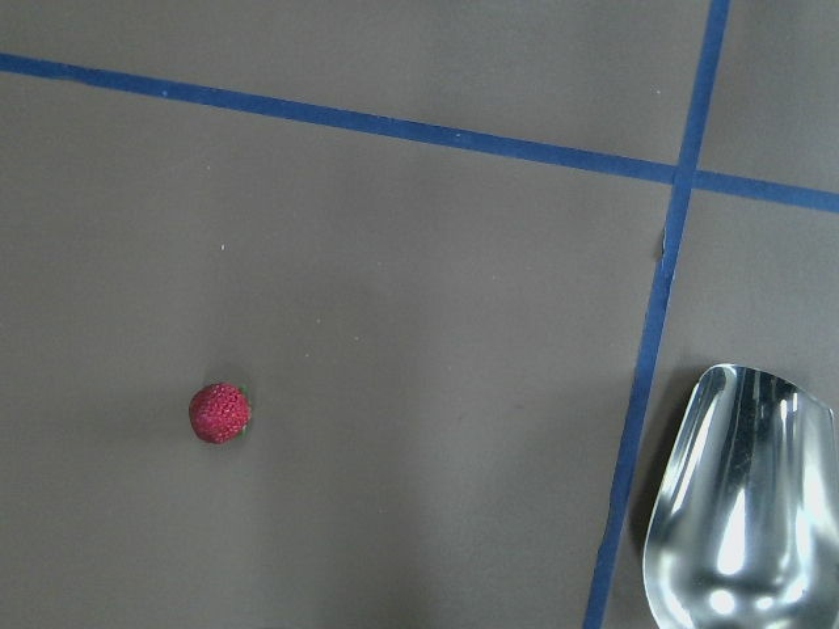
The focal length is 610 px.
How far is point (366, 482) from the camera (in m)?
0.337
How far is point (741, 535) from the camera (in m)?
0.312
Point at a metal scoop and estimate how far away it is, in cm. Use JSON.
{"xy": [741, 549], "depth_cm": 31.2}
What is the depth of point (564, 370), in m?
0.329
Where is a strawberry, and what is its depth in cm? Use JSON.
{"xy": [219, 409], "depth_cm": 31.6}
